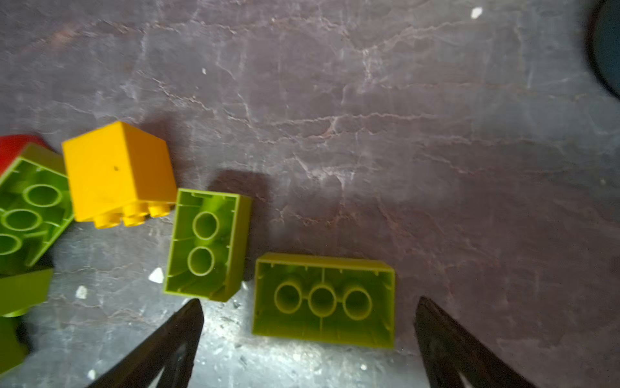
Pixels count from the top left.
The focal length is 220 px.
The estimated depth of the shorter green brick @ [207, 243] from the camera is 0.117 meters.
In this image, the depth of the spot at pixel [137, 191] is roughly 0.104 meters.
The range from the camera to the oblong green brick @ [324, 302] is 0.106 meters.
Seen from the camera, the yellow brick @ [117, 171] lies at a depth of 0.104 meters.
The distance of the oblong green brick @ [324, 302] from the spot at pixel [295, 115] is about 0.099 meters.
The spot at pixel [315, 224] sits 0.126 meters from the camera.
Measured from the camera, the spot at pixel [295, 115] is 0.133 meters away.
